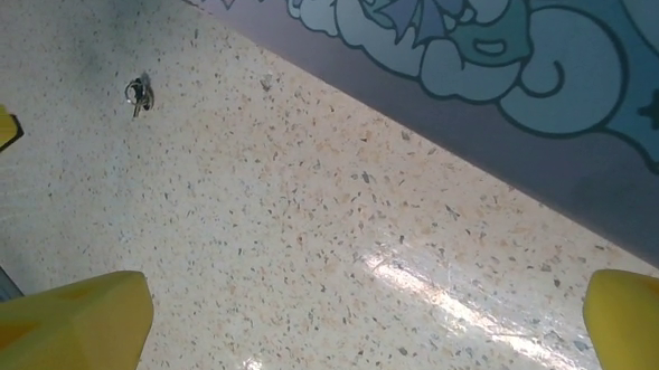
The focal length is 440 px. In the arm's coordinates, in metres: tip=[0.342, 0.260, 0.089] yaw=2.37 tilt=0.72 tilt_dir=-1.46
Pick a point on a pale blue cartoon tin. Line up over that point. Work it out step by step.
Pale blue cartoon tin: pixel (470, 2)
Going straight down, the gripper lands at: (488, 218)
Error right in the picture ≈ 0.023 m (measured parallel to the ground, though from here the point appears left of the landing spot)
Error up in the picture ≈ 0.058 m
Picture right, in the arm's axes = (cos(yaw), sin(yaw)) = (cos(2.37), sin(2.37)) = (-0.717, 0.697)
Picture up, in the arm's axes = (-sin(yaw), cos(yaw)) = (-0.697, -0.717)
Move = error right × picture right + error up × picture up = 0.023 × (-0.717, 0.697) + 0.058 × (-0.697, -0.717) = (-0.057, -0.026) m
New position = tip + move = (0.342, 0.260) + (-0.057, -0.026) = (0.285, 0.234) m
Distance to move = √((-0.057)² + (-0.026)²) = 0.063 m
Lined up to begin with (within 0.02 m)? 0.063 ≥ 0.02, so no
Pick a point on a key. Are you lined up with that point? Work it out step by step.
Key: pixel (137, 94)
Going straight down, the gripper lands at: (488, 218)
Error right in the picture ≈ -0.228 m
Error up in the picture ≈ 0.055 m
Picture right, in the arm's axes = (cos(yaw), sin(yaw)) = (cos(2.37), sin(2.37)) = (-0.717, 0.697)
Picture up, in the arm's axes = (-sin(yaw), cos(yaw)) = (-0.697, -0.717)
Move = error right × picture right + error up × picture up = -0.228 × (-0.717, 0.697) + 0.055 × (-0.697, -0.717) = (0.125, -0.198) m
New position = tip + move = (0.342, 0.260) + (0.125, -0.198) = (0.467, 0.062) m
Distance to move = √(0.125² + (-0.198)²) = 0.234 m
Lined up (within 0.02 m)? 0.234 ≥ 0.02, so no
